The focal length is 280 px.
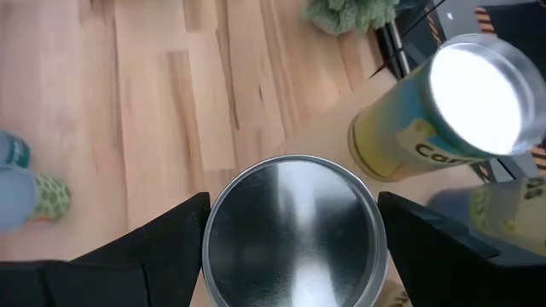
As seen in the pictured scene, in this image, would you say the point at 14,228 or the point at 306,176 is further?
the point at 14,228

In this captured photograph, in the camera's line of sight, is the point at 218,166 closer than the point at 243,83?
Yes

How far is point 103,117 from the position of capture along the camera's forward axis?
34.7 centimetres

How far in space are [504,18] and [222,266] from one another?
226.8 cm

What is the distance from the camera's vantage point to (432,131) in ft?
0.465

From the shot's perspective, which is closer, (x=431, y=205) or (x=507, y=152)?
(x=507, y=152)

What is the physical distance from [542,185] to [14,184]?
1.377ft

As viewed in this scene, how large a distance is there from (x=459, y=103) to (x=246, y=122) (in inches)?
10.60

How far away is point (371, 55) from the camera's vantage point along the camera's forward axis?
43.4 cm

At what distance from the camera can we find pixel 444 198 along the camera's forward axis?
0.720 ft

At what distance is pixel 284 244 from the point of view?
107 millimetres

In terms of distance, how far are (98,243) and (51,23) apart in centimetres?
29.7

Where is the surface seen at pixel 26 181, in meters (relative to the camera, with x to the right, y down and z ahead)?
(-0.241, 0.025, 0.270)

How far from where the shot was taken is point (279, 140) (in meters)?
0.376

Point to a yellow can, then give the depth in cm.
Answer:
[444, 111], 13.6 cm

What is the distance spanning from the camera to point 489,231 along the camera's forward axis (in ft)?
0.532

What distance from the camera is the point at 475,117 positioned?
139 millimetres

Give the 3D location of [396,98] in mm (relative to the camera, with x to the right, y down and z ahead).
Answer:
(77, -35, 168)
